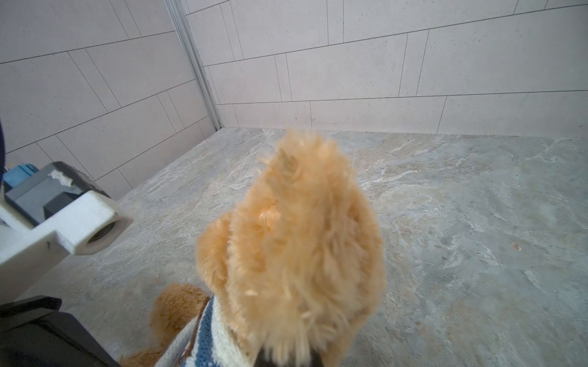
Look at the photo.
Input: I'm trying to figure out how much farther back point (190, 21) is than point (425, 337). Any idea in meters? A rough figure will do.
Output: roughly 0.44 meters
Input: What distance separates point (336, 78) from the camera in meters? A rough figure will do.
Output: roughly 0.55 meters
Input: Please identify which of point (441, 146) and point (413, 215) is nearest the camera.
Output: point (413, 215)
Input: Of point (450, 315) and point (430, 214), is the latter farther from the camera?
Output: yes
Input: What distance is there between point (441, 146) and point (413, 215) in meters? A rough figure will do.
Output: roughly 0.23 meters
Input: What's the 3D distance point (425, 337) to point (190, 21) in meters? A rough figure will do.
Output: roughly 0.91 meters
